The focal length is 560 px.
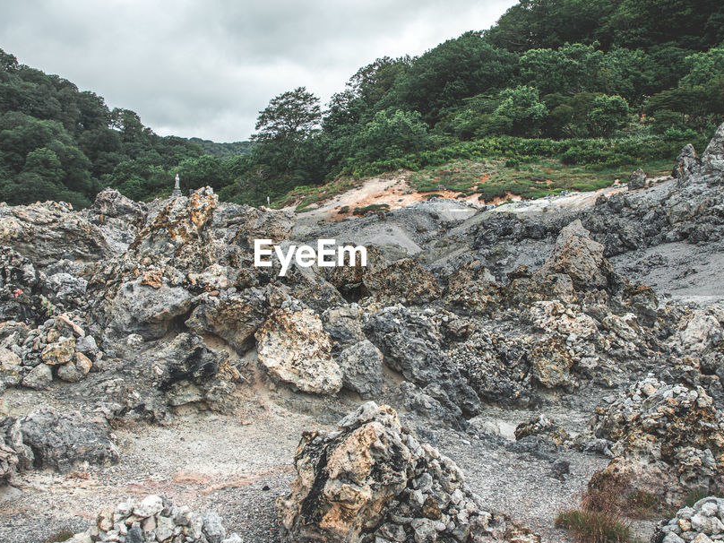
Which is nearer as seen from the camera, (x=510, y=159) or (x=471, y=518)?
(x=471, y=518)

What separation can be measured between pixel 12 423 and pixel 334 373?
490cm

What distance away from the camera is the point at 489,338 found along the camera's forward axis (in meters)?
12.6

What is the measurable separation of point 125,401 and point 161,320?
245cm

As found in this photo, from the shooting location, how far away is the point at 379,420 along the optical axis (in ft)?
20.6

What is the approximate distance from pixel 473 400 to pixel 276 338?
4.00 meters

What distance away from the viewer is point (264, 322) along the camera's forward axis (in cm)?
1086

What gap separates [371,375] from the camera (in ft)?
35.0

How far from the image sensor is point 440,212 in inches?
1461

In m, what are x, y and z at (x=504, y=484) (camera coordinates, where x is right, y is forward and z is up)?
(1.93, 7.56, -2.86)

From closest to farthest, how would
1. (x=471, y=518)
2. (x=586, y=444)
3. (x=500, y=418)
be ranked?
(x=471, y=518)
(x=586, y=444)
(x=500, y=418)

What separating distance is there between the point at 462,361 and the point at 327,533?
6708mm

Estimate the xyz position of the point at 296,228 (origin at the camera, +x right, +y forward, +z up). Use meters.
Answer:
(-4.49, 39.28, 3.06)

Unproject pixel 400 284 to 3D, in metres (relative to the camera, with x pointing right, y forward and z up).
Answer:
(1.18, 16.46, -0.37)

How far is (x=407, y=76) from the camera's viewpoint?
69238 mm

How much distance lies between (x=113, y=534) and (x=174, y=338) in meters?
7.12

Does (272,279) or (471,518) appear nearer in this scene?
(471,518)

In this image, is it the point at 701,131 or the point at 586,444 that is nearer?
the point at 586,444

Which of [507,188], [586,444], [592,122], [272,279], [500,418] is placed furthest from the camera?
[592,122]

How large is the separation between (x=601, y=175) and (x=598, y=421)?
3473cm

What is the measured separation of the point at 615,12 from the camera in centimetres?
7302

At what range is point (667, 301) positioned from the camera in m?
16.8

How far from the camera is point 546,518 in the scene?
21.9ft
